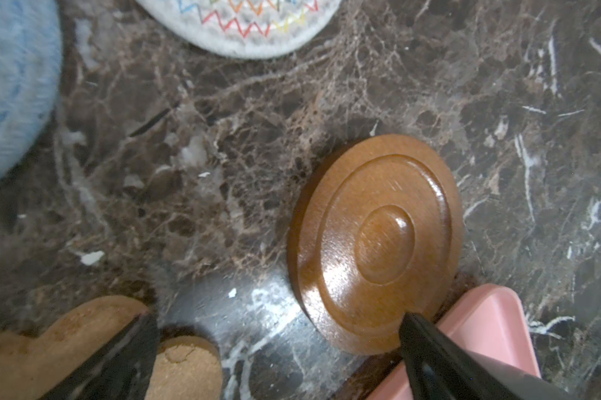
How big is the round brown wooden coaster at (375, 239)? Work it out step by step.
True size ~ 10.5 cm
Edges: (349, 352), (399, 135)
Size in pixels = sqrt((399 - 349)**2 + (352 - 135)**2) = 223 px
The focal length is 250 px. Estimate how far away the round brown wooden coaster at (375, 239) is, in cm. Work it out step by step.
Distance = focal length * true size / size in pixels = 250 * 10.5 / 223 = 11.8 cm
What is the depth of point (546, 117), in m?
0.187
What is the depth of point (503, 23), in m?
0.160
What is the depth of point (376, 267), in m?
0.132
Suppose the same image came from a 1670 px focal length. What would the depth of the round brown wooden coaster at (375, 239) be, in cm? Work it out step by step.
Distance = focal length * true size / size in pixels = 1670 * 10.5 / 223 = 78.6 cm
